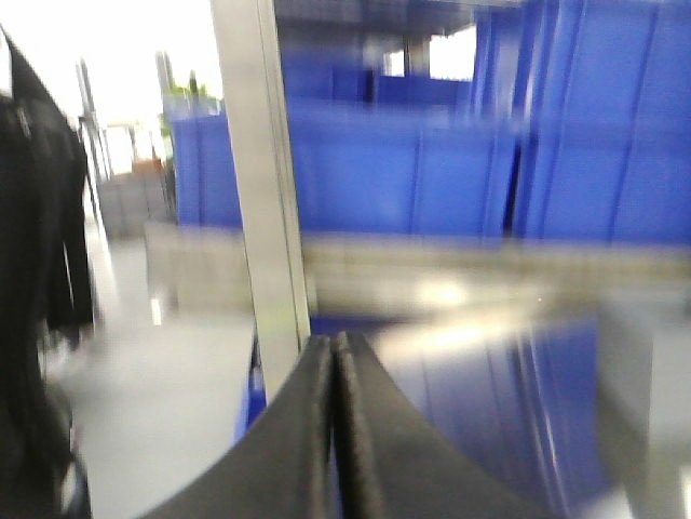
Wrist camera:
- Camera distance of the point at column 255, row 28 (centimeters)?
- 55.0 cm
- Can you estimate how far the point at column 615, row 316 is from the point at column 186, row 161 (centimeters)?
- 51.6 cm
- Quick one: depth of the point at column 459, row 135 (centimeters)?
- 69.2 cm
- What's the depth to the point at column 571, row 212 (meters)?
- 0.735 m
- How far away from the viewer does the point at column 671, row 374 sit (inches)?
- 15.9 in
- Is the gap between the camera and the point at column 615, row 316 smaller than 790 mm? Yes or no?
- yes
